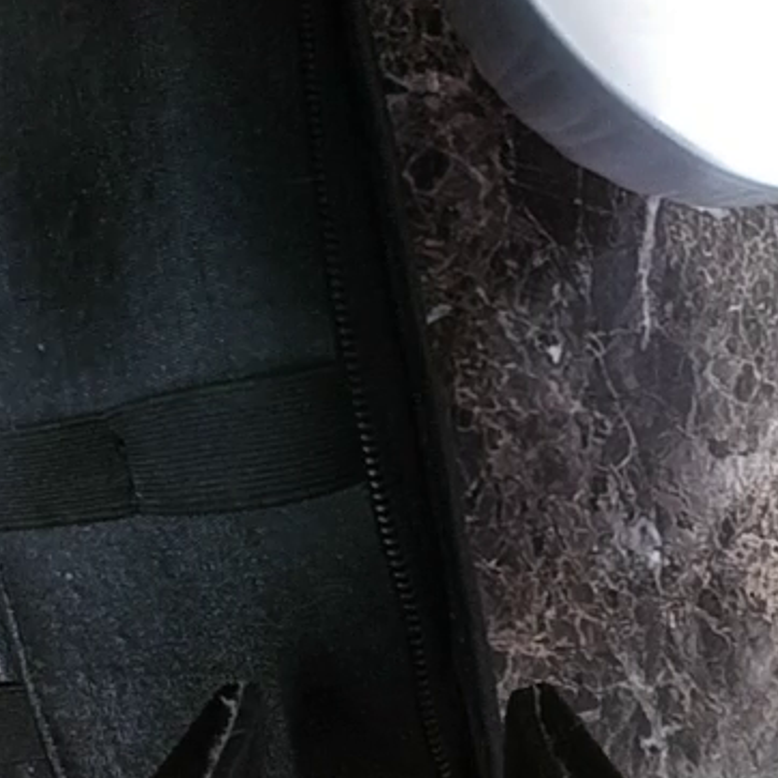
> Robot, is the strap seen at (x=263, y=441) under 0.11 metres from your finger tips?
Yes.
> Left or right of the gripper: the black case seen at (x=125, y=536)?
Left.
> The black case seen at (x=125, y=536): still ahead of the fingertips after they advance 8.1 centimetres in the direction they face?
No.
